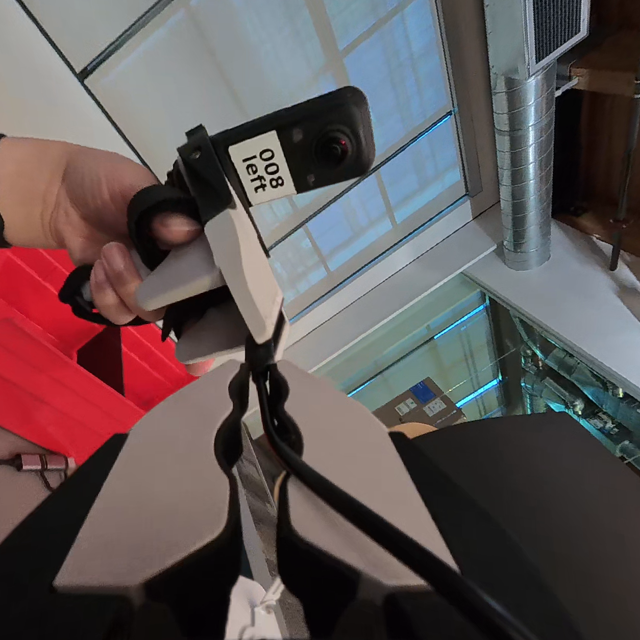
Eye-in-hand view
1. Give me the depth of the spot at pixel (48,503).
Roughly 0.07 metres.
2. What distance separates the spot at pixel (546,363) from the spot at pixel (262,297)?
Roughly 4.45 metres.
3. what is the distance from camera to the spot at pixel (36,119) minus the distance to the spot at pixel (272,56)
Roughly -0.48 metres.
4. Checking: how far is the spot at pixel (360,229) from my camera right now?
Roughly 3.68 metres.
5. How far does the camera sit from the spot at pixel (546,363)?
Roughly 4.08 metres.
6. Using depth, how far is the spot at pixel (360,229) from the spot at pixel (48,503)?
Roughly 3.70 metres.
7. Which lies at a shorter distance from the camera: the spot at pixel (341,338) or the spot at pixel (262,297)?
The spot at pixel (262,297).
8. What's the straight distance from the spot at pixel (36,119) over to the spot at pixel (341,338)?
Roughly 2.60 metres.
